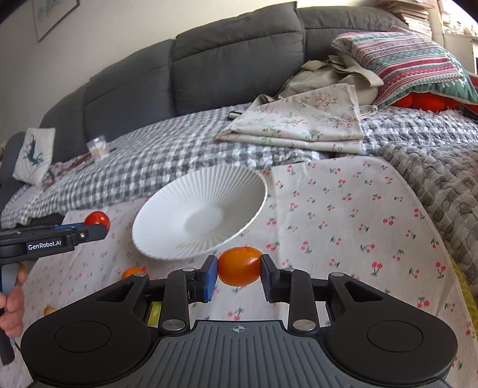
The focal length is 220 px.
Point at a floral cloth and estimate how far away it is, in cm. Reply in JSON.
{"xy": [349, 216], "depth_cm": 27.6}
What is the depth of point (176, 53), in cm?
83.9
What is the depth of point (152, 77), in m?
0.860
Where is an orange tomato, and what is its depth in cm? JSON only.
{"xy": [239, 263], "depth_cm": 13.1}
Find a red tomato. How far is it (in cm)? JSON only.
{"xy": [97, 217], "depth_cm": 22.6}
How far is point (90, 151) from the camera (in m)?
0.646
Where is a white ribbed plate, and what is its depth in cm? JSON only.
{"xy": [205, 208], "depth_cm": 38.5}
